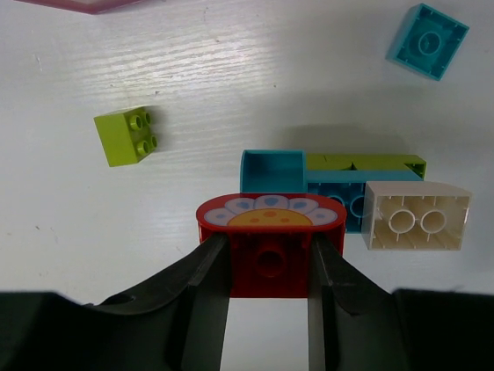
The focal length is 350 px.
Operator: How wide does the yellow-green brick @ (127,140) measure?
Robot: 1.3 inches
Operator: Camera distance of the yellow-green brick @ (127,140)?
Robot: 8.3 inches
